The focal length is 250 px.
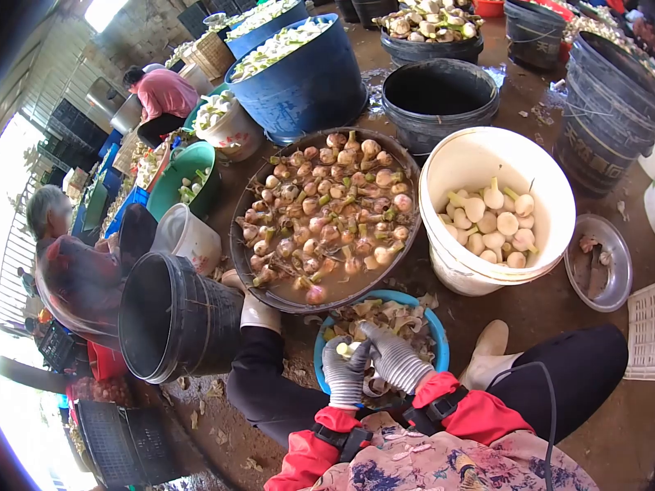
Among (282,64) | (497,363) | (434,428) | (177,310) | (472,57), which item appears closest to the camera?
(434,428)

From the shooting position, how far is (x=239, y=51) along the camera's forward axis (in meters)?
1.218

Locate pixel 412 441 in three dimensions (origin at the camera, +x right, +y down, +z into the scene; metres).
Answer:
(0.123, 0.301, 0.287)

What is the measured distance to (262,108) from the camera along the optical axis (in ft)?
3.001

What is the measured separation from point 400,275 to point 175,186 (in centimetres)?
143.7

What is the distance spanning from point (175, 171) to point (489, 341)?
5.982 ft

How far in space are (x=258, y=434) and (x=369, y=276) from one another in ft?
2.369

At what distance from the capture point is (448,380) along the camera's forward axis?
0.313 metres

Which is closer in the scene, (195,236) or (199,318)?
(199,318)

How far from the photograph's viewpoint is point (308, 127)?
101.7 centimetres

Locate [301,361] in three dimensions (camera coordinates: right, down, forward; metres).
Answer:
(-0.090, 0.381, 0.771)

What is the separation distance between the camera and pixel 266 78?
756 mm

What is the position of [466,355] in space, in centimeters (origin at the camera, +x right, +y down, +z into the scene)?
(39.3, 31.8, 59.9)

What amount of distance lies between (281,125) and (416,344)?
38.68 inches

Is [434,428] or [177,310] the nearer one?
[434,428]

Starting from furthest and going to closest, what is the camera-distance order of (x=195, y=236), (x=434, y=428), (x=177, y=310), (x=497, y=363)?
(x=195, y=236) > (x=177, y=310) > (x=497, y=363) > (x=434, y=428)

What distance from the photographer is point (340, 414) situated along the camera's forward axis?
1.150 feet

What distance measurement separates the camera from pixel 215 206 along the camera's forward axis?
124.9 cm

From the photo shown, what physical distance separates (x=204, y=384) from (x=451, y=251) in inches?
42.01

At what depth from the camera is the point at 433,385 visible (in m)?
0.317

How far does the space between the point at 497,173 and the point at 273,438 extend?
0.832 metres

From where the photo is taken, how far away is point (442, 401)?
0.306 meters

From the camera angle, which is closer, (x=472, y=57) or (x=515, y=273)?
(x=515, y=273)
